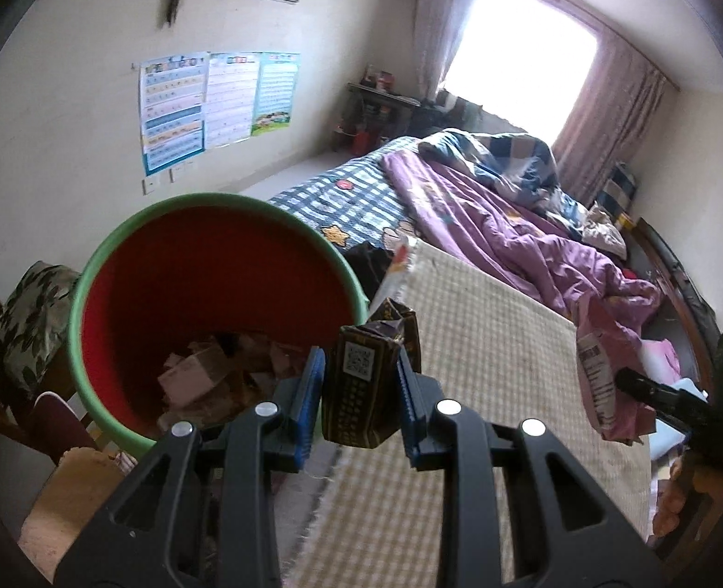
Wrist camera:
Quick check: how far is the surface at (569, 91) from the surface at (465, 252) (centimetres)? 236.3 cm
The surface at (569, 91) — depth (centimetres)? 158.5 cm
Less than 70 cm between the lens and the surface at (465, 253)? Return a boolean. False
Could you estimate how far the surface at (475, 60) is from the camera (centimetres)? 182.3 cm
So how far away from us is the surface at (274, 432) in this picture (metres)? 0.074 m
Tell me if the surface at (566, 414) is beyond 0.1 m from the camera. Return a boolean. True
